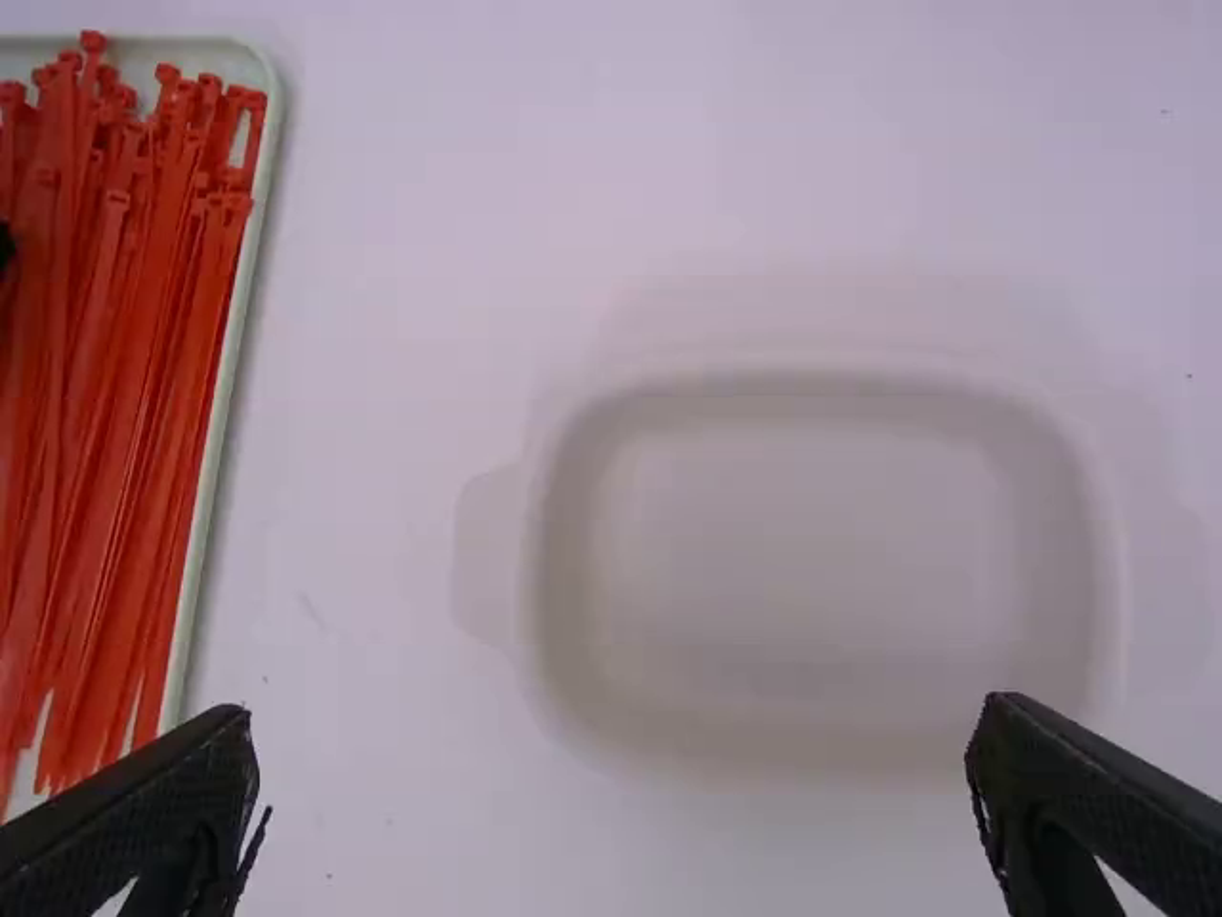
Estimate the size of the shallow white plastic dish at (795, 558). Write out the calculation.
Actual span ≈ 19.6 cm
Edges: (526, 565), (1117, 565)
Span in the image = 1117 - 526 = 591 px
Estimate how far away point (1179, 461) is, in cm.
27.2
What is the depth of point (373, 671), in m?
0.300
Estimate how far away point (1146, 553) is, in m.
0.269
